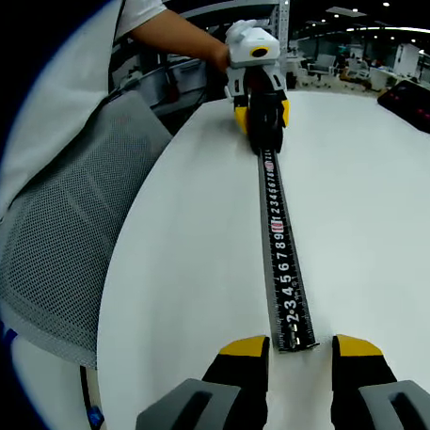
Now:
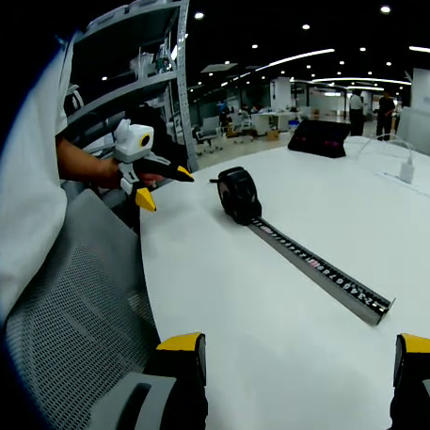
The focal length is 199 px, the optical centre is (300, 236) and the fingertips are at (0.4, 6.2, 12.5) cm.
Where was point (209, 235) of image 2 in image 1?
[219, 155]
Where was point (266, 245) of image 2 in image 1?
[257, 184]
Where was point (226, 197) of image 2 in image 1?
[249, 116]
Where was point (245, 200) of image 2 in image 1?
[267, 124]
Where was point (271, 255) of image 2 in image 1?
[252, 198]
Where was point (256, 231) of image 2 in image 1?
[259, 165]
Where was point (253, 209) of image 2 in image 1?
[271, 138]
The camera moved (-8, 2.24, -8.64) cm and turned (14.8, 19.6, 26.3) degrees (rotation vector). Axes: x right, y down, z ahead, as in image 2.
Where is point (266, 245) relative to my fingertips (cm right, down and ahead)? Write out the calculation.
Same point in image 1: (257, 184)
Lens distortion: small
With the camera's turn undone = (257, 184) rotated by (-14.8, -19.6, -26.3) degrees = (171, 276)
Shift in x = 171 - 266 = -95 px
Pixels from centre = 171 - 300 = -129 px
Depth = (focal length * move right - pixels from centre * move ahead) / shift = (199 * (-8) - (-129) * (-8.64)) / (-95) = (-1592 - 1114.56) / (-95) = -2706.56 / (-95) = 28.5 cm
Right of the camera = (x - centre x) * depth / focal length = (266 - 300) * 28.5 / 199 = -4.9 cm
Down from the camera = (y - centre y) * depth / focal length = (245 - 236) * 28.5 / 199 = 1.3 cm
From the fingertips = (right, down, depth) - fingertips = (-4.9, 1.3, 28.5) - (0.4, 6.2, 12.5) = (-5.3, -4.9, 16.0) cm
Between the fingers? no
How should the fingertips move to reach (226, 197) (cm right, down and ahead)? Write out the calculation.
Same point in image 1: (249, 116)
Lens distortion: too large to triangulate
Estimated depth ~ 31.2 cm
Right of the camera ~ -12.3 cm
Down from the camera ~ -6.5 cm
From the fingertips = (right, down, depth) - fingertips = (-12.3, -6.5, 31.2) - (0.4, 6.2, 12.5) = (-12.7, -12.7, 18.7) cm
Between the fingers? no
